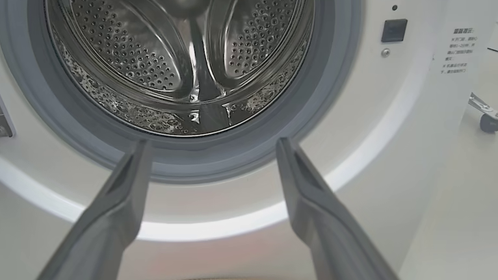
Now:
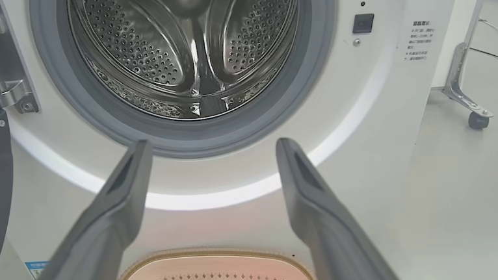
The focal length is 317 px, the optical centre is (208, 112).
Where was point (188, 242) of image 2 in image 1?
[188, 274]
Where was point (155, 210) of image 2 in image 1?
[150, 241]
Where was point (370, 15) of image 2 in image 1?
[403, 21]
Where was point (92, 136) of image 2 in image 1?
[77, 161]
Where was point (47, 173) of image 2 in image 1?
[26, 203]
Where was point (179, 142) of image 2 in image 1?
[177, 166]
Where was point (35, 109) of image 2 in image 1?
[8, 133]
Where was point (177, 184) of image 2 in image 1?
[175, 212]
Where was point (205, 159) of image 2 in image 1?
[207, 184]
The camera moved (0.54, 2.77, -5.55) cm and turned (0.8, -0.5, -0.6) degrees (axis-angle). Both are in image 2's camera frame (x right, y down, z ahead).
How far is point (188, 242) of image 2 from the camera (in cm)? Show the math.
In image 1: (188, 274)
Lens distortion: small
With the camera's turn undone = (188, 274) rotated by (-0.8, 0.5, 0.6) degrees = (189, 279)
Shift in y = 279 − 242 = 37 px
Pixels from centre = 279 − 112 = 167 px
Depth = (focal length × move down − pixels from centre × move ahead) ÷ shift = (317 × 2.77 − 167 × (-5.55)) ÷ 37 = (878.09 − (-926.85)) ÷ 37 = 1804.94 ÷ 37 = 48.8 cm
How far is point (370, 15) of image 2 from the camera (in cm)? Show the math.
In image 1: (403, 21)
Lens distortion: small
With the camera's turn undone = (403, 21) rotated by (-0.8, 0.5, 0.6) degrees = (407, 27)
Shift in x = 407 − 370 = 37 px
Pixels from centre = 407 − 208 = 199 px
Depth = (focal length × move right − pixels from centre × move ahead) ÷ shift = (317 × 0.54 − 199 × (-5.55)) ÷ 37 = (171.18 − (-1104.45)) ÷ 37 = 1275.63 ÷ 37 = 34.5 cm
